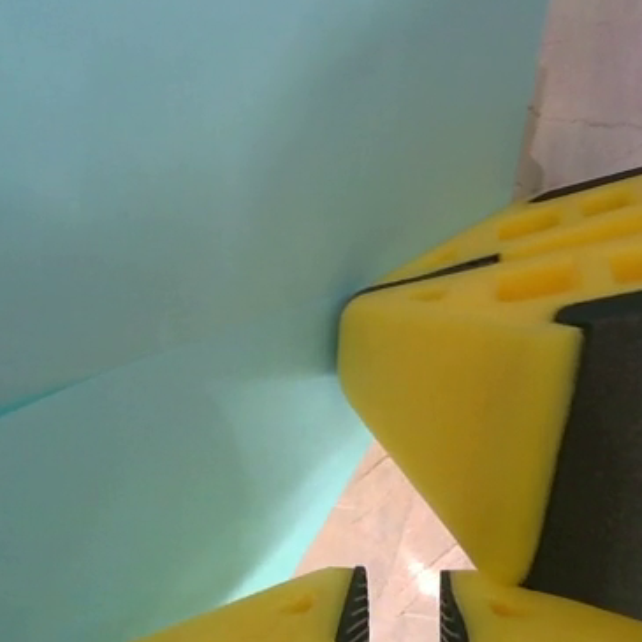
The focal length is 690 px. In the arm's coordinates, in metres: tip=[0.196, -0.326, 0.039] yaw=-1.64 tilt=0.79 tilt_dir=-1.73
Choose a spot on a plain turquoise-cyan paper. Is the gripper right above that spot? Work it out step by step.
Plain turquoise-cyan paper: at (145, 136)
Where the gripper would land: (292, 512)
Offset right in the image ≈ -0.012 m
Offset up in the image ≈ 0.060 m
Image right, in the arm's axes = (cos(yaw), sin(yaw)) = (cos(-1.64), sin(-1.64)) = (-0.069, -0.998)
Image up, in the arm's axes = (-sin(yaw), cos(yaw)) = (0.998, -0.069)
Move = offset right × image right + offset up × image up = -0.012 × (-0.069, -0.998) + 0.060 × (0.998, -0.069) = (0.061, 0.008) m
Goal = tip + move = (0.196, -0.326) + (0.061, 0.008) = (0.257, -0.318) m
Length of the move = √(0.061² + 0.008²) = 0.062 m
Lined up (within 0.02 m)? 0.062 ≥ 0.02, so no
